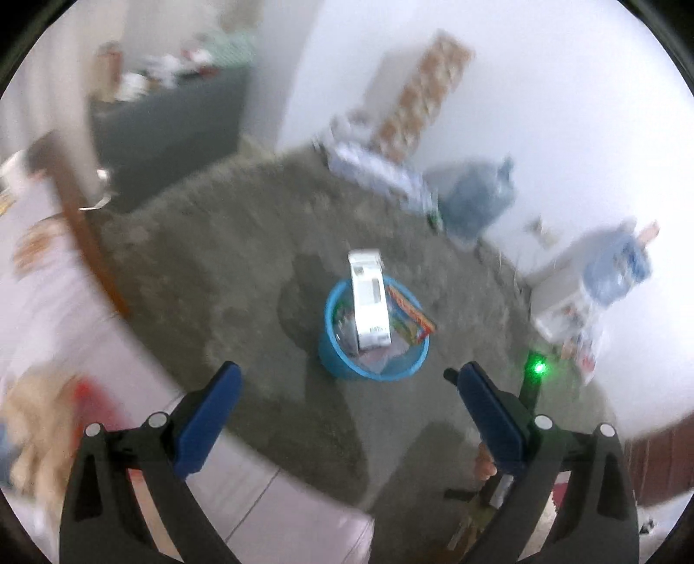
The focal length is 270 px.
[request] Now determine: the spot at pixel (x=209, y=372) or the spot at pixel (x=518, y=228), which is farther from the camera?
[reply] I'd go with the spot at pixel (x=518, y=228).
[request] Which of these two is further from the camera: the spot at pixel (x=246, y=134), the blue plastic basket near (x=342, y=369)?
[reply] Looks like the spot at pixel (x=246, y=134).
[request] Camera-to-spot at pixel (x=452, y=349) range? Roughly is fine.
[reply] It's 0.88 meters away.
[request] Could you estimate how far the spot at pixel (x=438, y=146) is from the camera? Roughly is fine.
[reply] I'd say 1.12 meters.
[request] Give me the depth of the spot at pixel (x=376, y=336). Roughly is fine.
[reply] Depth: 0.56 meters.
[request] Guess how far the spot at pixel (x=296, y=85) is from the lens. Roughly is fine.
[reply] It's 0.78 meters away.
